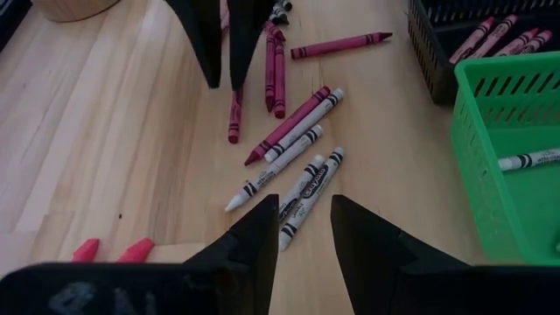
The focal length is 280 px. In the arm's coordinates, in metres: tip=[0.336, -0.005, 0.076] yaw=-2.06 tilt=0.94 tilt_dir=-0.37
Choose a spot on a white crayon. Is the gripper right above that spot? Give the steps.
White crayon: at (249, 189)
Spot straight below the gripper: (319, 260)
Gap right in the picture: about -0.045 m
Gap up in the picture: about 0.049 m
Picture right, in the arm's axes = (cos(yaw), sin(yaw)) = (cos(-2.06), sin(-2.06)) = (-0.470, -0.883)
Picture up, in the arm's axes = (-sin(yaw), cos(yaw)) = (0.883, -0.470)
Move = gap right * picture right + gap up * picture up = -0.045 * (-0.470, -0.883) + 0.049 * (0.883, -0.470) = (0.064, 0.017) m
Goal = tip + move = (0.336, -0.005) + (0.064, 0.017) = (0.400, 0.012) m
Distance to move = sqrt(0.064^2 + 0.017^2) = 0.066 m
Lined up (within 0.02 m)? 0.066 >= 0.02, so no
